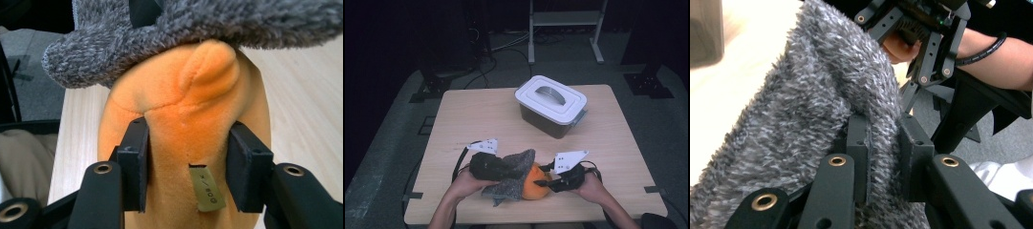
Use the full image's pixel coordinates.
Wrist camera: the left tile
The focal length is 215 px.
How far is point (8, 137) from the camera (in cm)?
28.8
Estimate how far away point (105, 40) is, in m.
0.111
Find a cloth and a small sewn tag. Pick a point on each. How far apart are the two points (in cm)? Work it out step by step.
Cloth: pixel (211, 24), depth ~ 8.1 cm
Small sewn tag: pixel (207, 190), depth ~ 8.1 cm
Difference in the image plane ~ 6.3 cm
Depth difference = 8.1 - 8.1 = 0.0 cm
Total distance = sqrt(difference in the image plane**2 + depth difference**2) = sqrt(6.3**2 + 0.0**2) = 6.3 cm
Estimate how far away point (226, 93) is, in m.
0.078
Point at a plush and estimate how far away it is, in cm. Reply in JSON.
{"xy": [187, 98], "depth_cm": 7.5}
